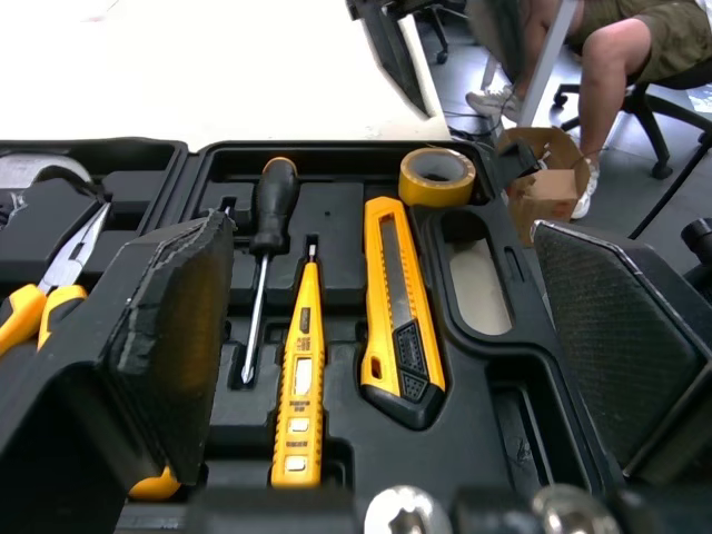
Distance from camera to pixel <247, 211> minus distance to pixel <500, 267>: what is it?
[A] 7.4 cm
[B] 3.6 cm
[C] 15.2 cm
B
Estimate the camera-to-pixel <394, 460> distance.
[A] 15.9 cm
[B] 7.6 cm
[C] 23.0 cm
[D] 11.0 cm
A
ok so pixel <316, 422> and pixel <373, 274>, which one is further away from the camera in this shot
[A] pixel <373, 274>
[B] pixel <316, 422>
A
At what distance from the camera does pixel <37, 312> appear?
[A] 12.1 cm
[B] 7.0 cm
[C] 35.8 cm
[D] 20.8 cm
D
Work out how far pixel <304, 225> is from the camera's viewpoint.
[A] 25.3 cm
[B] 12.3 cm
A
